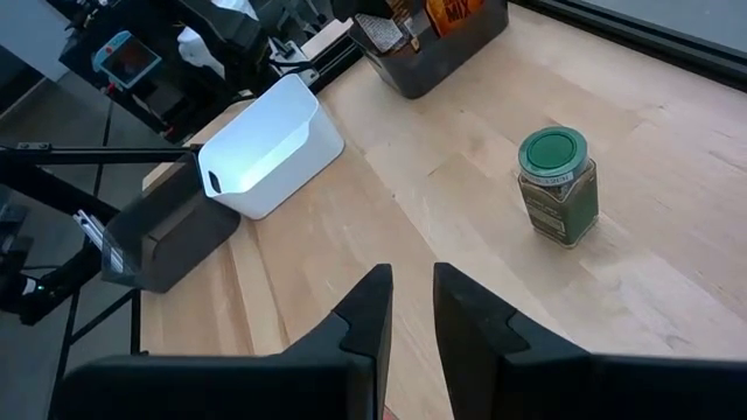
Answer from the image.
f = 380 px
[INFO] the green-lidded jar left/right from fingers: Right: 112 millimetres
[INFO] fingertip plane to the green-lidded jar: 152 millimetres
